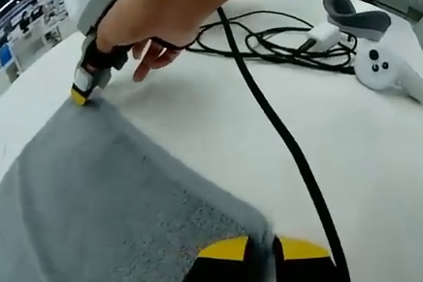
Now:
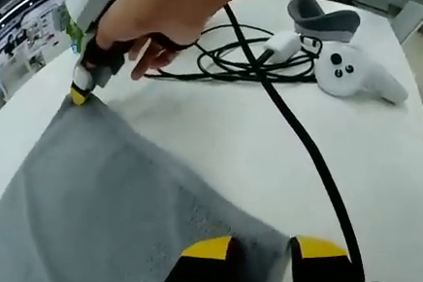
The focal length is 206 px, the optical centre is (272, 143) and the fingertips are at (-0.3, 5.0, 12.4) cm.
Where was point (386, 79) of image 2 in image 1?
[414, 78]
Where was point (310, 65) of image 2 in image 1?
[348, 58]
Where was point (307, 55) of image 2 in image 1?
[343, 49]
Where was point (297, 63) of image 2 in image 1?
[335, 55]
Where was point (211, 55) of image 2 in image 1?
[258, 37]
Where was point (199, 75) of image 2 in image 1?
[247, 54]
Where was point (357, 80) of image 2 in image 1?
[390, 76]
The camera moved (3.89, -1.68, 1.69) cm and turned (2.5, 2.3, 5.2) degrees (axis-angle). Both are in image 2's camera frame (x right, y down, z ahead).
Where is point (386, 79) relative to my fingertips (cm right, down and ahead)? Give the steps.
Same point in image 1: (414, 78)
Lens distortion: too large to triangulate
Depth by eye ≈ 22.6 cm
Right of the camera ≈ 14.6 cm
Down from the camera ≈ -8.3 cm
From the fingertips = (right, down, depth) − fingertips = (14.6, -8.3, 22.6) − (-0.3, 5.0, 12.4) = (14.9, -13.3, 10.2) cm
Would closing now pinch that exact spot? no
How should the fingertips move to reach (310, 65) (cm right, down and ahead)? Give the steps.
Same point in image 1: (348, 58)
Lens distortion: too large to triangulate
Depth by eye ≈ 28.7 cm
Right of the camera ≈ 5.7 cm
Down from the camera ≈ -11.6 cm
From the fingertips = (right, down, depth) − fingertips = (5.7, -11.6, 28.7) − (-0.3, 5.0, 12.4) = (6.0, -16.6, 16.3) cm
Would closing now pinch that exact spot? no
